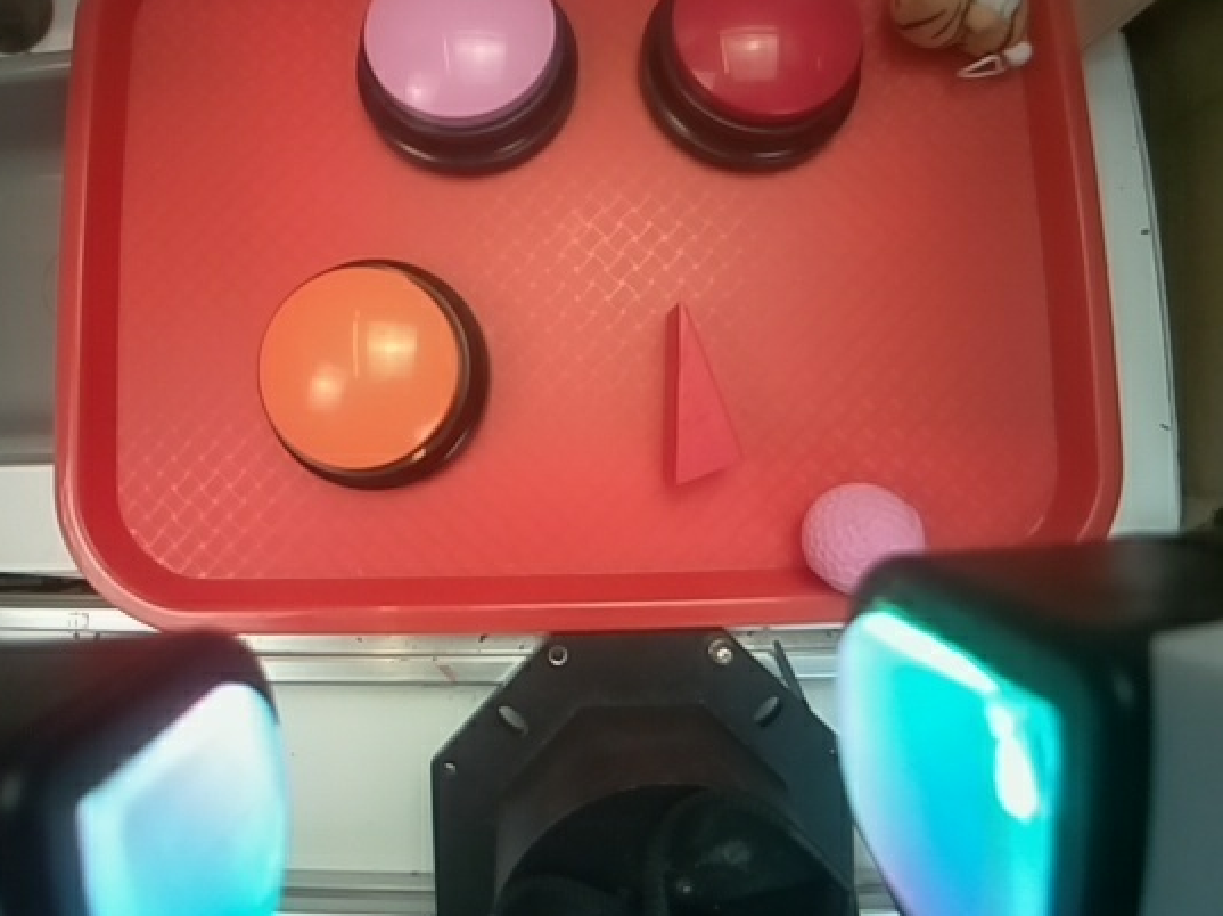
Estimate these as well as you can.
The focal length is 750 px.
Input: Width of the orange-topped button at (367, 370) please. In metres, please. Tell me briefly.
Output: Measured across, the orange-topped button at (367, 370) comes to 0.079 m.
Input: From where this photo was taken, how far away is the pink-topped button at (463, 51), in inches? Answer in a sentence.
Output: Relative to the camera, the pink-topped button at (463, 51) sits at a depth of 10.6 in.
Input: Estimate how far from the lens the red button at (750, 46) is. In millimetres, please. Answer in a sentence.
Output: The distance between the lens and the red button at (750, 46) is 267 mm.
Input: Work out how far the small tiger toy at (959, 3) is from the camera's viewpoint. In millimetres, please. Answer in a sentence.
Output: The range from the camera to the small tiger toy at (959, 3) is 279 mm.
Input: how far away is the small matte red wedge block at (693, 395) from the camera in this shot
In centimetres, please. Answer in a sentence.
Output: Relative to the camera, the small matte red wedge block at (693, 395) sits at a depth of 27.8 cm.
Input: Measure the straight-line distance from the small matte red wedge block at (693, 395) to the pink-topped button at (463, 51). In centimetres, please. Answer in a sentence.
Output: Measured point to point, the small matte red wedge block at (693, 395) and the pink-topped button at (463, 51) are 15.1 cm apart.
